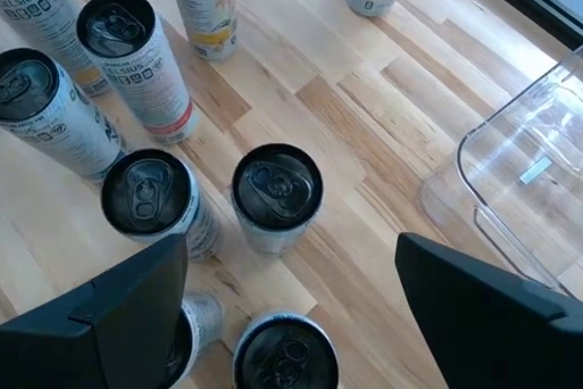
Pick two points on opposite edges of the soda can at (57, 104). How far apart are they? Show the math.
Real span ≈ 5.4 cm
Endpoints: (31, 145), (73, 81)
Span in the image = sqrt((73 - 31)^2 + (145 - 81)^2) = 77 px
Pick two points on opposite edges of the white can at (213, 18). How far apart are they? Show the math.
Real span ≈ 5.2 cm
Endpoints: (183, 21), (235, 16)
Span in the image = sqrt((235 - 183)^2 + (21 - 16)^2) = 52 px
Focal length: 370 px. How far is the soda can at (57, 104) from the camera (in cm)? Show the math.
Distance from the camera = focal length * real span / span in the image = 370 * 5.4 / 77 = 25.9 cm
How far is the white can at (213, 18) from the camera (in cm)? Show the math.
Distance from the camera = focal length * real span / span in the image = 370 * 5.2 / 52 = 37.0 cm
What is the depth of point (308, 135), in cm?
39.4
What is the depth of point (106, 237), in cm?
36.5
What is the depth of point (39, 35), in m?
0.308
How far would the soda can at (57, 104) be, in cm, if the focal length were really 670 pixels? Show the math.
Distance from the camera = focal length * real span / span in the image = 670 * 5.4 / 77 = 47.0 cm
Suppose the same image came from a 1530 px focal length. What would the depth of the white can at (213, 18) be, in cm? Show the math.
Distance from the camera = focal length * real span / span in the image = 1530 * 5.2 / 52 = 153.0 cm
